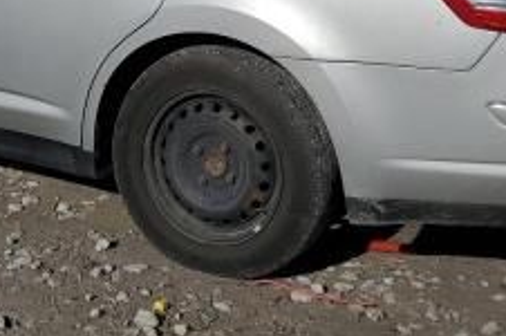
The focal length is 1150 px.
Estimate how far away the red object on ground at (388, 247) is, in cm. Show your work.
Edge pixels: (368, 245), (406, 248)
Physical size: about 12.9 cm
Apparent size = sqrt((406 - 368)^2 + (248 - 245)^2) = 38 px
Depth = focal length * physical size / apparent size = 1150 * 12.9 / 38 = 390.4 cm
